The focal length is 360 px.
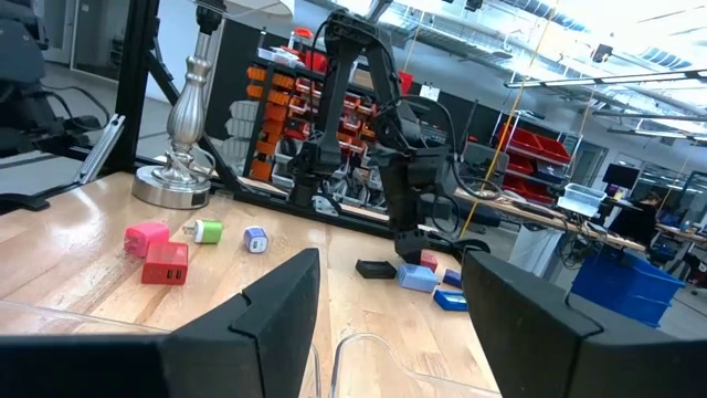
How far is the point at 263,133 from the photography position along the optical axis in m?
2.528

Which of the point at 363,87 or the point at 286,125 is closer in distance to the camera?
the point at 363,87

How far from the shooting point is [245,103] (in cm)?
251.2

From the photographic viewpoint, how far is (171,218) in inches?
21.55

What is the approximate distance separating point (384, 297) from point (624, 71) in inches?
205.56

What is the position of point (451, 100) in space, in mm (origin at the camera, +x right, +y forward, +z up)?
(1243, 4600, 1292)

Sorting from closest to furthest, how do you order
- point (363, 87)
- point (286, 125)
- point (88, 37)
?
1. point (363, 87)
2. point (286, 125)
3. point (88, 37)

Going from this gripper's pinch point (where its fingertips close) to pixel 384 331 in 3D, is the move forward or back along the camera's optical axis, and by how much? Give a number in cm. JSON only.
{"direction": "forward", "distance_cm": 32.4}

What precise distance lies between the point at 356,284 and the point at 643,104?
18.764 ft

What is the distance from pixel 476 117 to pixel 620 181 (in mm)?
1801

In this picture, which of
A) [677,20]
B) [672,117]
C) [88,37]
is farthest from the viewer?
[88,37]

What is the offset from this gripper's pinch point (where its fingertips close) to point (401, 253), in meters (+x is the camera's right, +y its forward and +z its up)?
(0.065, 0.474, -0.069)

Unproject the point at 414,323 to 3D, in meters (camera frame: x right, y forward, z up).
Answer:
(0.079, 0.470, -0.162)

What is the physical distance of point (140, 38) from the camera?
1.989ft

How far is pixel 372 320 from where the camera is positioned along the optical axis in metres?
0.449

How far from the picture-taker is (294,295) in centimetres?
7.7

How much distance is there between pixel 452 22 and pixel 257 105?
324.2 centimetres

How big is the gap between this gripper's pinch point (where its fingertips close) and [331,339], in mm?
311

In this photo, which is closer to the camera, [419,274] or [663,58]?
[419,274]

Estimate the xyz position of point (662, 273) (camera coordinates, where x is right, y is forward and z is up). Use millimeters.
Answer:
(2269, 2606, -542)

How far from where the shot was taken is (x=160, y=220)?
0.529 metres

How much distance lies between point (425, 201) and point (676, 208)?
560.8 cm

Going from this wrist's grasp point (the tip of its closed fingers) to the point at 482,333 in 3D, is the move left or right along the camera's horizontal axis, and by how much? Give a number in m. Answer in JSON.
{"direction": "right", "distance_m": 0.022}

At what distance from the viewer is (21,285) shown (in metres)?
0.327

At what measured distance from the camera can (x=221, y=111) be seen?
279.5cm

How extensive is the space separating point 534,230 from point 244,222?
321.1 cm
